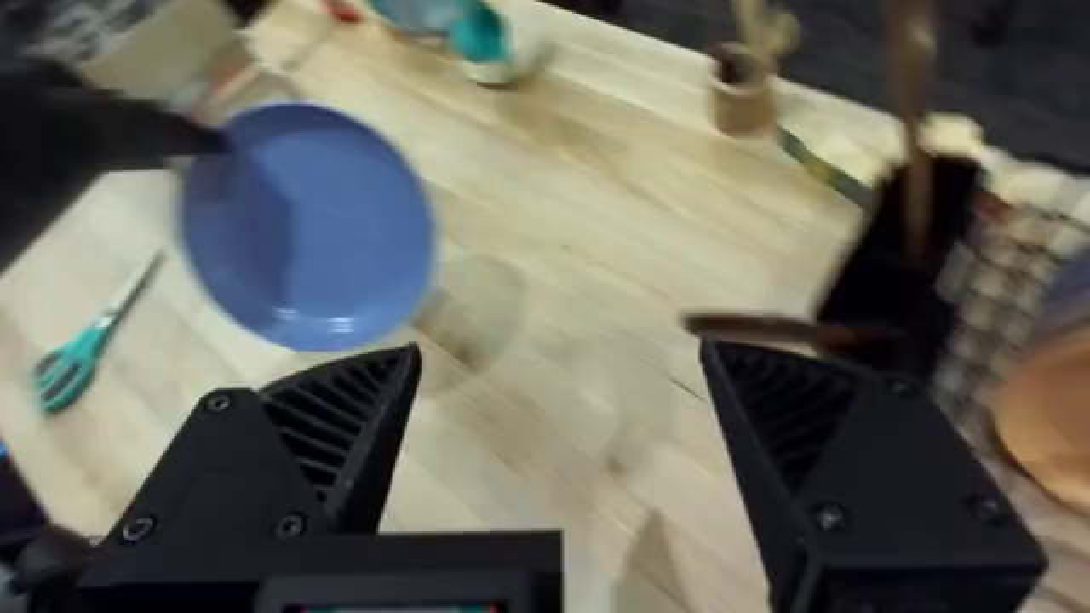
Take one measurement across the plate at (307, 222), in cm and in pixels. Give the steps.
Real size ≈ 16.8 cm
Edge pixels: (229, 316), (388, 142)
Size in pixels = √((388 − 229)² + (316 − 142)²) = 236 px
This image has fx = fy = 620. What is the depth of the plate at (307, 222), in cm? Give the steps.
Depth = focal length × real size ÷ size in pixels = 620 × 16.8 ÷ 236 = 44.1 cm
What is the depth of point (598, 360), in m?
0.538
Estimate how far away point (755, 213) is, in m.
0.561
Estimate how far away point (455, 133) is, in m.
0.705
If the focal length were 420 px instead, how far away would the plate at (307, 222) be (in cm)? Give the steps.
Depth = focal length × real size ÷ size in pixels = 420 × 16.8 ÷ 236 = 29.9 cm
